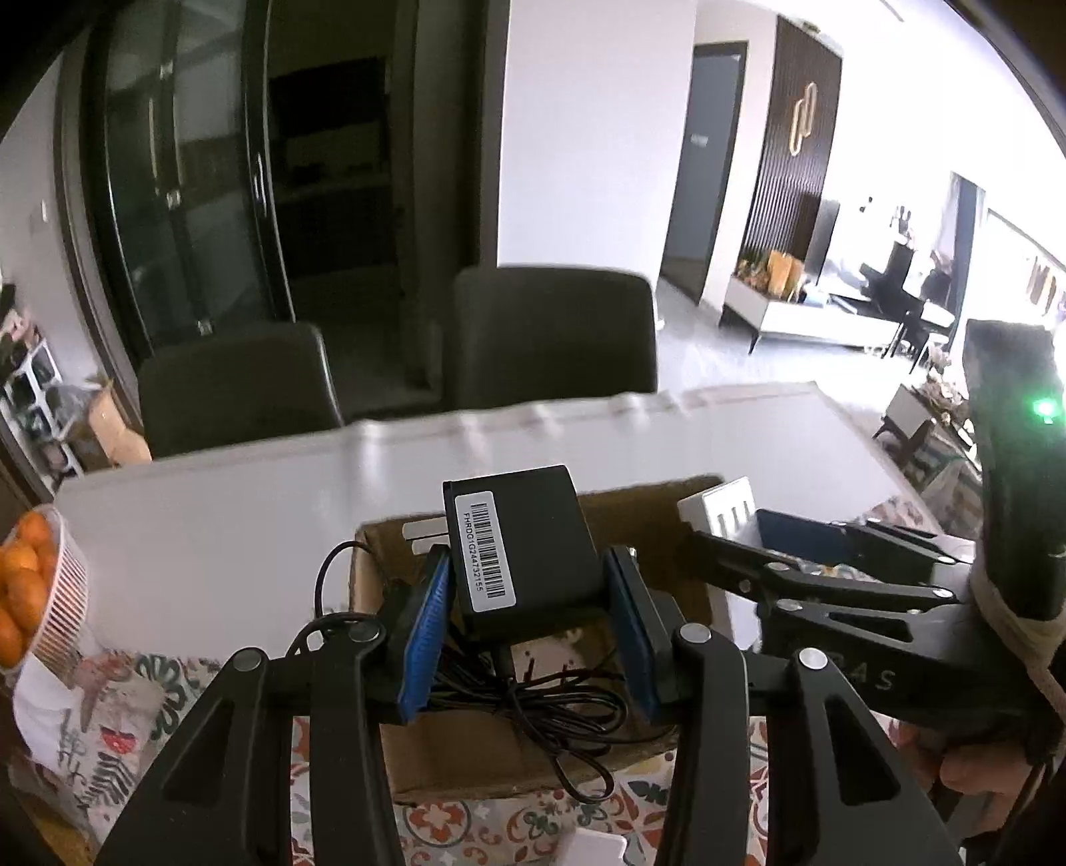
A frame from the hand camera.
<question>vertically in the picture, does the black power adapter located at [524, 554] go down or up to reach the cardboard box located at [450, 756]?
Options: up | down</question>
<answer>down</answer>
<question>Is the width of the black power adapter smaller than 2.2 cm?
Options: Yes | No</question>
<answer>No</answer>
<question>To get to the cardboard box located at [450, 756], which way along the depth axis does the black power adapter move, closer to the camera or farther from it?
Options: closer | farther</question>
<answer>farther</answer>
